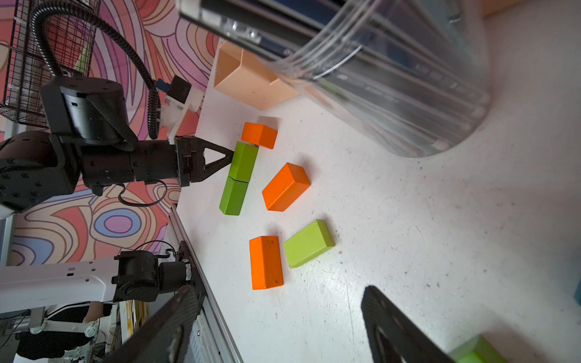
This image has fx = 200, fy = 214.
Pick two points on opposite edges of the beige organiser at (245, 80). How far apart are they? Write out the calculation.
Actual span ≈ 12.6 cm
Edges: (216, 62), (290, 99)
Apparent span = √((290 − 216)² + (99 − 62)²) = 83 px
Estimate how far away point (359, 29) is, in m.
0.07
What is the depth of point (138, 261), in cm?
42.1
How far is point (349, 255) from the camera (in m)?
0.20
